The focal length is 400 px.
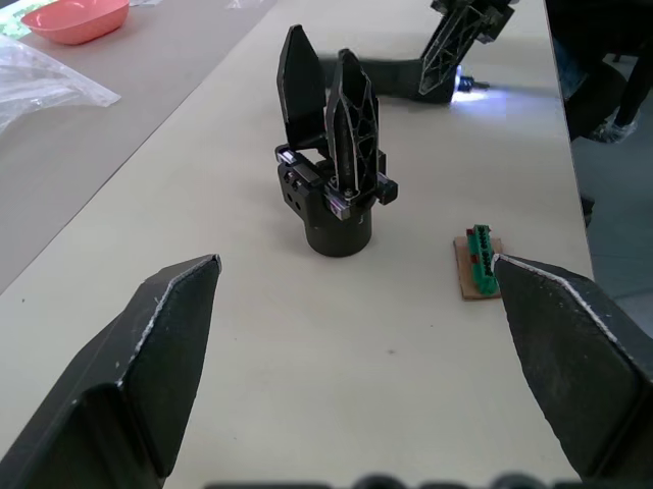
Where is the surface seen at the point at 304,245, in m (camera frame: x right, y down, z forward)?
(-0.014, 0.002, 0.279)

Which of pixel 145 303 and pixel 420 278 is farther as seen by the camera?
pixel 420 278

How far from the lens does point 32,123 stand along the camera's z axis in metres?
0.46

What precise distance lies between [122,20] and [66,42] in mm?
93

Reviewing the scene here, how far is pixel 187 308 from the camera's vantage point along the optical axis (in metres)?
0.08

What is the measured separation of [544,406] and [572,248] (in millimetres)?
205

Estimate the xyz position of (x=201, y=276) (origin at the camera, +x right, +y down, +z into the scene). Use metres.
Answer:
(-0.027, 0.007, 0.086)

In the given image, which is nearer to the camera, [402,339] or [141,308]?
[141,308]

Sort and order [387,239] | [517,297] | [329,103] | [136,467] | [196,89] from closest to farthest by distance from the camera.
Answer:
1. [136,467]
2. [517,297]
3. [329,103]
4. [387,239]
5. [196,89]

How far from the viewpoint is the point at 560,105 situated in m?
0.35

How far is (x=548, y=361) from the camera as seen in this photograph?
78mm

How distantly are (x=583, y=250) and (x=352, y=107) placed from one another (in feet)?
0.57

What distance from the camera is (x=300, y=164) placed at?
9.99 inches

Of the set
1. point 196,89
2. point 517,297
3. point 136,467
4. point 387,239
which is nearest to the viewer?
point 136,467

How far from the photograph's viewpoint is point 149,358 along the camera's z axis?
0.06 metres

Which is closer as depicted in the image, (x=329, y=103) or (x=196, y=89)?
(x=329, y=103)

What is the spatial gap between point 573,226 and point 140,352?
0.914ft

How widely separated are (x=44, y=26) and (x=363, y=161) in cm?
65.1

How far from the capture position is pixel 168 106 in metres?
0.45

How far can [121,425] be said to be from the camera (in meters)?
0.06

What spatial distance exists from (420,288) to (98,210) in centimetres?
27.7

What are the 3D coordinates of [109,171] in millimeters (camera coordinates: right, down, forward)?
(-205, -68, 379)

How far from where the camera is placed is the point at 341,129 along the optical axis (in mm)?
203
